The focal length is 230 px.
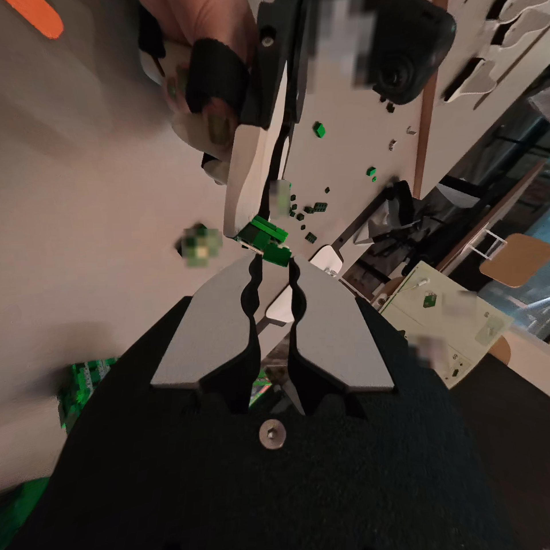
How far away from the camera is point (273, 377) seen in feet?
10.530

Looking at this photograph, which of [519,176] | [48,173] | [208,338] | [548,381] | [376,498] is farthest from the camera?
[519,176]

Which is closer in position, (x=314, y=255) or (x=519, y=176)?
(x=314, y=255)

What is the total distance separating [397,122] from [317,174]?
19.0 cm

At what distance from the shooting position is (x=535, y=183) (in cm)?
345.1

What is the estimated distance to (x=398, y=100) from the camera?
16.2cm

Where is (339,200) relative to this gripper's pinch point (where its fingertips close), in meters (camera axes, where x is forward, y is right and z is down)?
(0.305, 0.125, -0.136)

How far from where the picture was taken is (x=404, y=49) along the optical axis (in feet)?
0.443

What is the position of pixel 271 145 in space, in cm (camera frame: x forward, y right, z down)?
(12.7, -0.2, -7.1)

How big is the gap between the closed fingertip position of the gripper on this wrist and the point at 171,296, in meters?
0.251

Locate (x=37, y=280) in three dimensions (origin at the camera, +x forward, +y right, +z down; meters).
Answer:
(0.224, -0.230, 0.005)

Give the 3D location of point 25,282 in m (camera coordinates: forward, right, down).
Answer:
(0.218, -0.236, 0.007)

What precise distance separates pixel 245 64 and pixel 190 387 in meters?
0.159

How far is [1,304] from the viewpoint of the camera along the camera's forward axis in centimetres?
21.7

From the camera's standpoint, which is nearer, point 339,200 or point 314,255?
point 339,200

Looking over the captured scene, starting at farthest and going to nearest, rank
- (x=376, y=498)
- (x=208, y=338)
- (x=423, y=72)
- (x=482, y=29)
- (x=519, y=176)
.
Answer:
(x=519, y=176), (x=482, y=29), (x=423, y=72), (x=208, y=338), (x=376, y=498)

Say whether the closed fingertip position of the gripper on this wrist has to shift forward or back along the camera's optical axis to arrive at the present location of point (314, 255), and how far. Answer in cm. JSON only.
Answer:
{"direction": "forward", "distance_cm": 38.0}

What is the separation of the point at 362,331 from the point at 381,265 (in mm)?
3446

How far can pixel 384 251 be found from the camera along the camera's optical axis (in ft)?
9.041

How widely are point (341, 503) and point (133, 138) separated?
265 mm

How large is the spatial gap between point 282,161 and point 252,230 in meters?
0.073

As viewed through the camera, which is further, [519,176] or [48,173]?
[519,176]

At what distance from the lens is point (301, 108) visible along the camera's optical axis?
181 millimetres

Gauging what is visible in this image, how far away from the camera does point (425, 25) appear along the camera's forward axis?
0.126m

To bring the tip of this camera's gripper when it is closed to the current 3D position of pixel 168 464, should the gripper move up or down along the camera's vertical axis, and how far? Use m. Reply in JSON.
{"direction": "down", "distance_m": 0.047}

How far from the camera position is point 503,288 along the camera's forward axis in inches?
126.79
